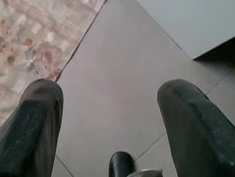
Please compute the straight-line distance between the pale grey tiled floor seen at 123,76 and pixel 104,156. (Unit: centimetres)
23.4 cm
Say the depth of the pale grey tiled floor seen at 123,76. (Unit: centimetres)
68.0 cm
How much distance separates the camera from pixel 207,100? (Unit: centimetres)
8.1 cm
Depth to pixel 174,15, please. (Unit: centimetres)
61.3 cm
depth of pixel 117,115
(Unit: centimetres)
66.7 cm
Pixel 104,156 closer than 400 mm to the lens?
nope
